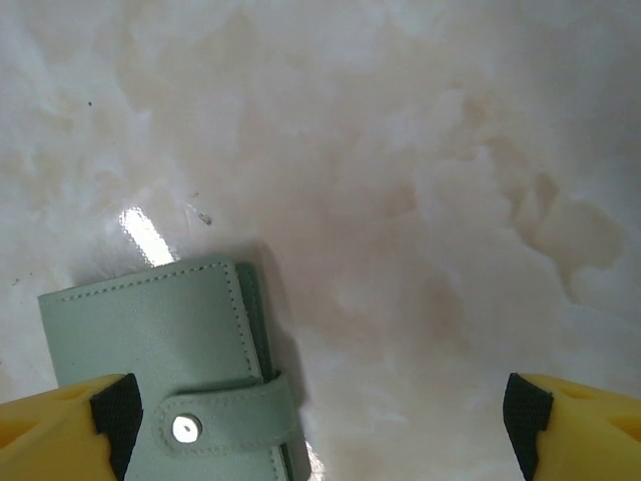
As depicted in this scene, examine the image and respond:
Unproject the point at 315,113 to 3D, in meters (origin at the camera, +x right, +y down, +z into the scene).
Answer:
(-0.002, -0.046, 0.139)

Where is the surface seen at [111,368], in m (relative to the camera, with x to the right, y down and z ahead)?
(-0.069, 0.041, 0.130)

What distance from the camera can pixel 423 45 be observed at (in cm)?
13.4

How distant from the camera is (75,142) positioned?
14.7 centimetres

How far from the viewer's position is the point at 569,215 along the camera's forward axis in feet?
0.440

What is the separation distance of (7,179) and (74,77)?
4.7 centimetres

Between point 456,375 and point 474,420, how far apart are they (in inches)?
0.71

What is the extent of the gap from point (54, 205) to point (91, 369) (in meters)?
0.064

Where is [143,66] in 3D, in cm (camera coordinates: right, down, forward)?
(-6.5, -6.5, 14.3)

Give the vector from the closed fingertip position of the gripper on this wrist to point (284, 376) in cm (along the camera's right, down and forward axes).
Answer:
(-1.3, 1.0, 4.3)

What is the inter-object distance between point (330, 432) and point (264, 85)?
0.129 metres

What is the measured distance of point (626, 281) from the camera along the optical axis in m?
0.134

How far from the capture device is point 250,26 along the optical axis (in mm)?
139

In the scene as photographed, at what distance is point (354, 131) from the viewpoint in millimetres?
138

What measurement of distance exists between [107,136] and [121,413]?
0.104 m

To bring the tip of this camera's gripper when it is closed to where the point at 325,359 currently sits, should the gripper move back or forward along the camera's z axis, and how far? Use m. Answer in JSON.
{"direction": "forward", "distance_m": 0.052}

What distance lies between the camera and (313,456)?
5.82 inches

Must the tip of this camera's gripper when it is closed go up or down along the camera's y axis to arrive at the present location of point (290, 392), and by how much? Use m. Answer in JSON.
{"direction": "down", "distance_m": 0.020}

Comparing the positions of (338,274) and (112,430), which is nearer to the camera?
(112,430)

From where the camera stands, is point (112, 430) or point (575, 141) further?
point (575, 141)

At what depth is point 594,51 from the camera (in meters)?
0.130

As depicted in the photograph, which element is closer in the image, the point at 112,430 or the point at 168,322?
the point at 112,430

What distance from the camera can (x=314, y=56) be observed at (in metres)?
0.138

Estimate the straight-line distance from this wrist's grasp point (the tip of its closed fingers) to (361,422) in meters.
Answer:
0.062

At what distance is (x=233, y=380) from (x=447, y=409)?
0.254ft
